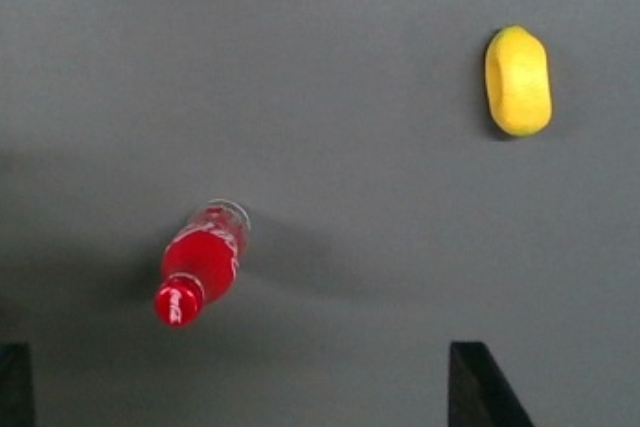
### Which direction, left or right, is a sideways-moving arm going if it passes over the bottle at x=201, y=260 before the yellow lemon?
Right.

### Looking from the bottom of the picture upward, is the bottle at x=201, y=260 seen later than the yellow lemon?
No.

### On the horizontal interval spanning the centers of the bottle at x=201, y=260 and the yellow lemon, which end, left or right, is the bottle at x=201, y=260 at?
Left.

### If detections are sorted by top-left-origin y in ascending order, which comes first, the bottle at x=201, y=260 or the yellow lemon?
The yellow lemon.

